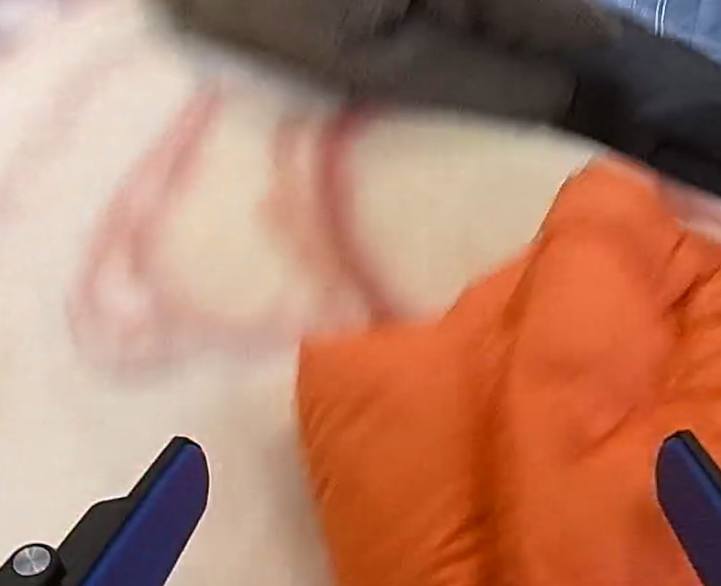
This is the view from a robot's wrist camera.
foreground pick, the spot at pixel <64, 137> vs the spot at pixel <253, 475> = spot at pixel <253, 475>
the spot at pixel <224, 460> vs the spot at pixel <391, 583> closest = spot at pixel <391, 583>
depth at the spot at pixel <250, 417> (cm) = 15
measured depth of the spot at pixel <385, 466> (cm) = 13
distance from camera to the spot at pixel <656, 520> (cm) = 11
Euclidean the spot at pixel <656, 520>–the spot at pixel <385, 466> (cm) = 6
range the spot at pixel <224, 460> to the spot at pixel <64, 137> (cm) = 18
